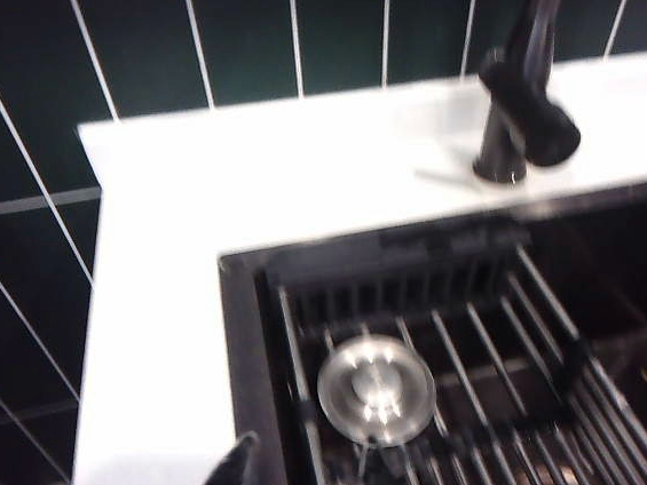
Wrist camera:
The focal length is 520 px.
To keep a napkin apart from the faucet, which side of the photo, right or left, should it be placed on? Left
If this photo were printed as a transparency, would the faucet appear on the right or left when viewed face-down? Left
